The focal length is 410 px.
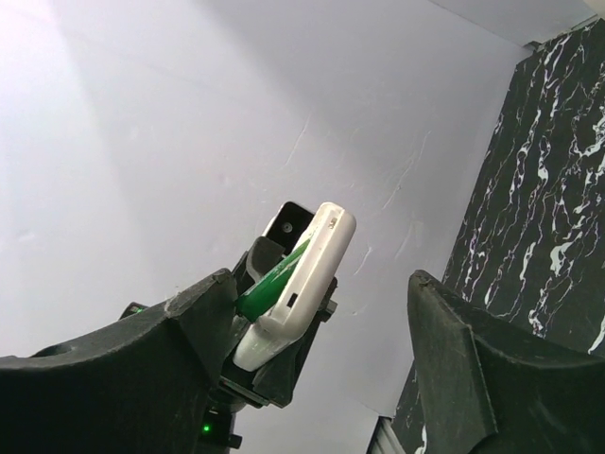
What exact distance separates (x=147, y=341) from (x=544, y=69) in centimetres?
73.6

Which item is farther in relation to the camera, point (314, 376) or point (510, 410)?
point (314, 376)

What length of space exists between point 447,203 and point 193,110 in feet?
1.533

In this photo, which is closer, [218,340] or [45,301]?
[218,340]

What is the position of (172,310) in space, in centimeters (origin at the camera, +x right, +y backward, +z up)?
(-3.2, -10.5, -2.1)

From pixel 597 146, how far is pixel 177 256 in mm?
620

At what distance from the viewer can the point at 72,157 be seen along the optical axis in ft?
2.186

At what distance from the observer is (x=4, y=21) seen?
0.648 m

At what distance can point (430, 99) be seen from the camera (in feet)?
2.362

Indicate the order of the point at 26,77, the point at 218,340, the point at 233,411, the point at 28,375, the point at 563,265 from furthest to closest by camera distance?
the point at 26,77 → the point at 563,265 → the point at 233,411 → the point at 218,340 → the point at 28,375

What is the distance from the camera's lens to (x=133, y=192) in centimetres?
67.8

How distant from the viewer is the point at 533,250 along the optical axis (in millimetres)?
505

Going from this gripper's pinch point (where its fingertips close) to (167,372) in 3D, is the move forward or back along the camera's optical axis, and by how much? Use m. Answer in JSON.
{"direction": "back", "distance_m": 0.055}

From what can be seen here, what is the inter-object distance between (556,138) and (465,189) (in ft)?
0.683

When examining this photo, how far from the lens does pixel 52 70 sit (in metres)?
0.658

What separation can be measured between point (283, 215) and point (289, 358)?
0.483 feet

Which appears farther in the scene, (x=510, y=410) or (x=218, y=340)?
(x=218, y=340)

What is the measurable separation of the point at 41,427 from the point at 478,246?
661mm

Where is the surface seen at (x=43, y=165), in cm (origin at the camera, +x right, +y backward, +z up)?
(-39.4, -66.3, 9.3)

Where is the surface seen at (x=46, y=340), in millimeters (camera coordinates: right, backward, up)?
(-400, -675, -178)

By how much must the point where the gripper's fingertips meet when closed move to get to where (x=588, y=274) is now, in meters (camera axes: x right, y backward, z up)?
(0.300, -0.260, -0.032)

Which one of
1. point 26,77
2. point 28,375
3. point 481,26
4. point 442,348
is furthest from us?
point 481,26

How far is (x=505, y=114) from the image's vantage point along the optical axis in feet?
2.286

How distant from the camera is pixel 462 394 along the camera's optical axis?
0.276 feet

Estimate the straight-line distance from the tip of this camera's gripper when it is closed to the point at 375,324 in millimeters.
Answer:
613

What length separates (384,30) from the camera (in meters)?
0.706

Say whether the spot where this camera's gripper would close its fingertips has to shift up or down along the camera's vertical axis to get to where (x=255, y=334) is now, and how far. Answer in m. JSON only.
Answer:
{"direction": "down", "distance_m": 0.020}
